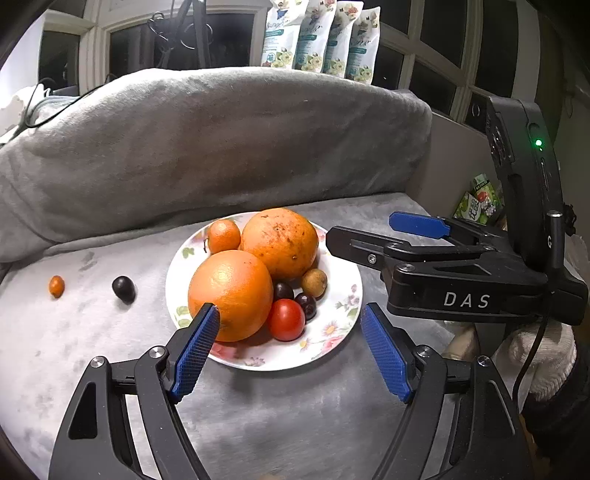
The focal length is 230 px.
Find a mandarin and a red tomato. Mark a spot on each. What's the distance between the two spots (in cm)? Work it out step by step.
Mandarin: at (224, 235), depth ≈ 20.9 cm
Red tomato: at (285, 319), depth ≈ 16.6 cm
Gap across the image ≈ 8.8 cm
Depth gap = 20.9 - 16.6 = 4.3 cm
Total distance = √(gap across the image² + depth gap²) = √(8.8² + 4.3²) = 9.8 cm
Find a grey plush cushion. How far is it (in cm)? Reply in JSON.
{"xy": [258, 424], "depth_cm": 12.8}
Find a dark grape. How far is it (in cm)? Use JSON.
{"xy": [124, 288], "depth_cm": 17.9}
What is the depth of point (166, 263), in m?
0.23
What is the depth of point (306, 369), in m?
0.17
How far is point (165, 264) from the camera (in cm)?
22.9
